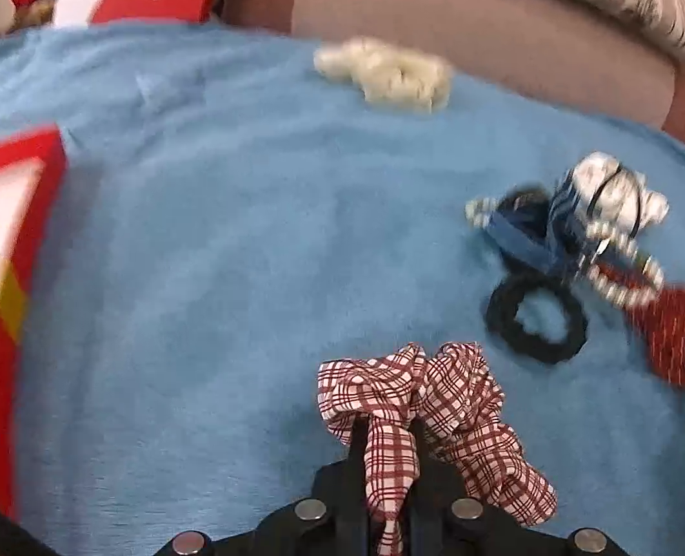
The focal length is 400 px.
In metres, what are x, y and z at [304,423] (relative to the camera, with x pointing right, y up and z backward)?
(-0.015, -0.055, -0.143)

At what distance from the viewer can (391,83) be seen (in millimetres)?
306

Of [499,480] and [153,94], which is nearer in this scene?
[499,480]

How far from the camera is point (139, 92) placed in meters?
0.277

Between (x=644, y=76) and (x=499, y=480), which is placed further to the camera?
(x=644, y=76)

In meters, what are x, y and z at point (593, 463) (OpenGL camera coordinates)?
(0.119, -0.086, -0.145)

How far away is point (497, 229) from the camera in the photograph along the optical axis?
0.702 feet

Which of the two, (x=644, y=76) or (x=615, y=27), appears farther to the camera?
(x=644, y=76)

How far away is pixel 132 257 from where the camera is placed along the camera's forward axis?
177 millimetres

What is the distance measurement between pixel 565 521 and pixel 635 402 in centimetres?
9.2

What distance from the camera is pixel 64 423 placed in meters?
0.123

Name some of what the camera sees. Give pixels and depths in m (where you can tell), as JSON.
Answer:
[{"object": "black hair tie", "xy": [534, 323]}, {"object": "red-rimmed box", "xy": [15, 298]}, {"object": "red-and-white checked scrunchie", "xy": [431, 401], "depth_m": 0.108}]

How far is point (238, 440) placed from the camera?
134 millimetres

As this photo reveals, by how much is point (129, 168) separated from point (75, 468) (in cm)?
17.6

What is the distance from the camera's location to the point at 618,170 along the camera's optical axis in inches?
10.98

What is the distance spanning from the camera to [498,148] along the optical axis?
308 mm

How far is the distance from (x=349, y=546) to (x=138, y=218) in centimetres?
19.0

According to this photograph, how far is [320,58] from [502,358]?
296 mm
